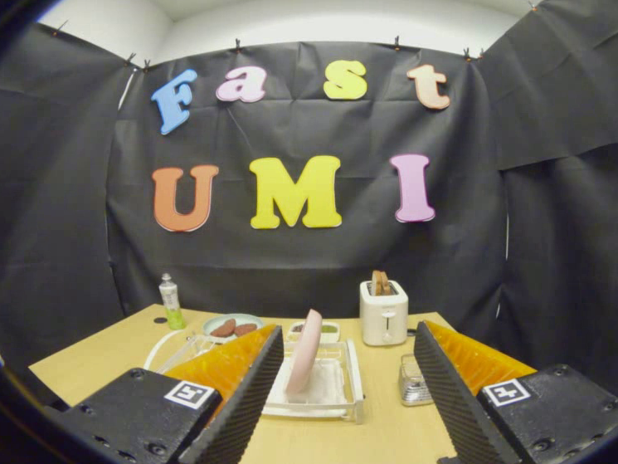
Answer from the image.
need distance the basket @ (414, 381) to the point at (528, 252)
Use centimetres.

82.2 centimetres

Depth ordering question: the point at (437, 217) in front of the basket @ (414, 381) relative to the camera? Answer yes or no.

No

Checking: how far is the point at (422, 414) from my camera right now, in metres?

0.343 metres

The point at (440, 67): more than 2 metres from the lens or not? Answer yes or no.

No

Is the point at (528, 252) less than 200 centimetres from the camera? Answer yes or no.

Yes

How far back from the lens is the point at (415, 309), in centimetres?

102.5 centimetres

